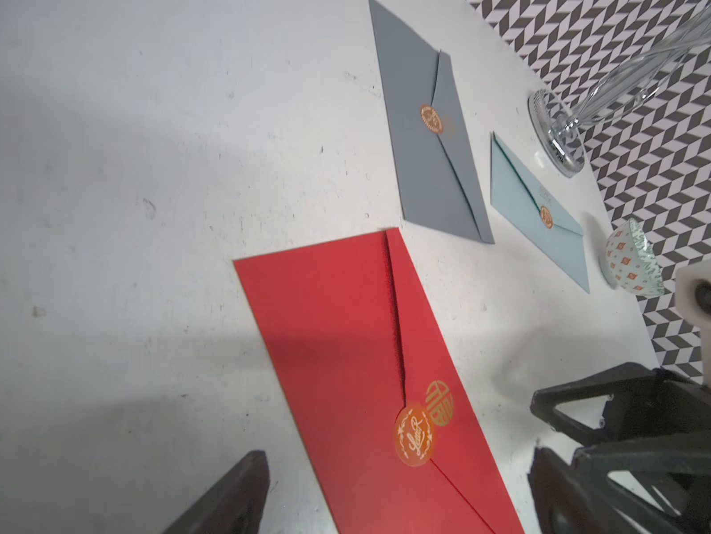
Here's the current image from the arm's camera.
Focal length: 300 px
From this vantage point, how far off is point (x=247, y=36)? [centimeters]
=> ~20.7 centimetres
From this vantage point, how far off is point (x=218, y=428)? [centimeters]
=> ~12.3 centimetres
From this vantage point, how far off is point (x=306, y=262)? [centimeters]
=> ~17.2 centimetres
